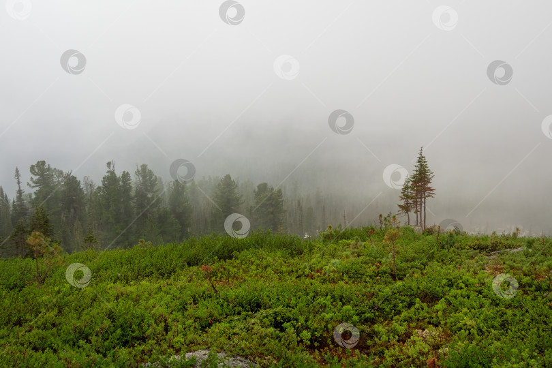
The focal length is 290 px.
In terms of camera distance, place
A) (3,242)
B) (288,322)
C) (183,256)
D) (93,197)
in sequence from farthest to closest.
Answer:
1. (93,197)
2. (3,242)
3. (183,256)
4. (288,322)

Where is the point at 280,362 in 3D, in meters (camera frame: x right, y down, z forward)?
(0.08, 3.31, 5.44)

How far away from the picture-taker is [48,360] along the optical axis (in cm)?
548

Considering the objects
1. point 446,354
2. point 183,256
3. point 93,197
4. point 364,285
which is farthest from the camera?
point 93,197

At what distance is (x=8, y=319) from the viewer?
7.28m

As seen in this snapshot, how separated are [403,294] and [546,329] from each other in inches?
123

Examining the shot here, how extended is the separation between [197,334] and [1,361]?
3475 millimetres

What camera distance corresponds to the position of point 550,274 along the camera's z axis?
8.65m

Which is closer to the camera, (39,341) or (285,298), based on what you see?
(39,341)

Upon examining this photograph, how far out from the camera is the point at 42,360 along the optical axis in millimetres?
5367

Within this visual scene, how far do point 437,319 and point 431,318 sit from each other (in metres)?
0.21

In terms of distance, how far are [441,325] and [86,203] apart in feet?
242

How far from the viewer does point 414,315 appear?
7668 mm

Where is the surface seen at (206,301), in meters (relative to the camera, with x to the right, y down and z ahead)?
(-1.98, 3.32, 8.31)

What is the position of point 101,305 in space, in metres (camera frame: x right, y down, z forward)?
(-4.69, 3.28, 7.92)

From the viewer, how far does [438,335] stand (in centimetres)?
669

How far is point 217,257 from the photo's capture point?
502 inches

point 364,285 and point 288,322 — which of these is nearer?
point 288,322

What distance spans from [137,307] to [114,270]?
4037 mm

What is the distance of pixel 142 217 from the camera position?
198 ft

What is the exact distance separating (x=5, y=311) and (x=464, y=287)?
12.4 meters

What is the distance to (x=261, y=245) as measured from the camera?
1435cm

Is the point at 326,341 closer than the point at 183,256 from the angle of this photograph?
Yes
